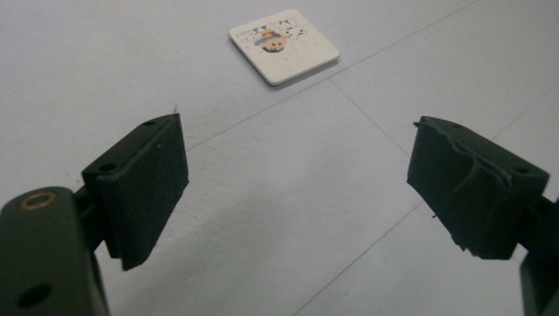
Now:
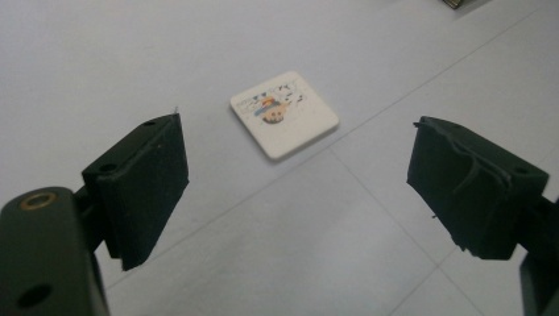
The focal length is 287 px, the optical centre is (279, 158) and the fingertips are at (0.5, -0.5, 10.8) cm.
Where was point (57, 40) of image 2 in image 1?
out of view
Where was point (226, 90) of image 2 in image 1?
[224, 23]
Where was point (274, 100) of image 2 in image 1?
[274, 33]
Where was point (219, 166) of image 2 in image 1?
[217, 90]
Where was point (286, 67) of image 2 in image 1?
[286, 6]
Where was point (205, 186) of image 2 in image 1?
[202, 107]
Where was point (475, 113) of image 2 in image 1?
[475, 57]
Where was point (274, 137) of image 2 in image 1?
[274, 65]
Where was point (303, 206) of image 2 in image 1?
[304, 128]
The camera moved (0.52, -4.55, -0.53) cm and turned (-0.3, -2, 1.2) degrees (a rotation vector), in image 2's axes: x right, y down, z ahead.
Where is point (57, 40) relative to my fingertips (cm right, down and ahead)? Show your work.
In image 1: out of view, so can't triangulate
Depth ≈ 22.0 cm
Right of the camera ≈ -17.2 cm
Down from the camera ≈ -9.2 cm
Offset = (right, down, depth) - fingertips = (-17.2, -9.2, 22.0) - (0.5, -0.5, 10.8) = (-17.7, -8.7, 11.2) cm
Between the fingers? no
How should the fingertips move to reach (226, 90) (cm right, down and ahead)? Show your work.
In image 1: (224, 23)
Lens distortion: small
With the camera's turn undone = (224, 23) rotated by (0.3, 2, -1.2) degrees = (231, 23)
Parallax in y = 23 - 90 = -67 px
Pixels from centre = 23 - 158 = -135 px
Depth = (focal length * move down - pixels from centre * move ahead) / parallax = (287 * (-4.55) - (-135) * (-0.53)) / (-67) = (-1305.85 - 71.55) / (-67) = -1377.4 / (-67) = 20.6 cm
Right of the camera = (x - centre x) * depth / focal length = (226 - 279) * 20.6 / 287 = -3.8 cm
Down from the camera = (y - centre y) * depth / focal length = (90 - 158) * 20.6 / 287 = -4.9 cm
Offset = (right, down, depth) - fingertips = (-3.8, -4.9, 20.6) - (0.5, -0.5, 10.8) = (-4.3, -4.4, 9.8) cm
Between the fingers? no
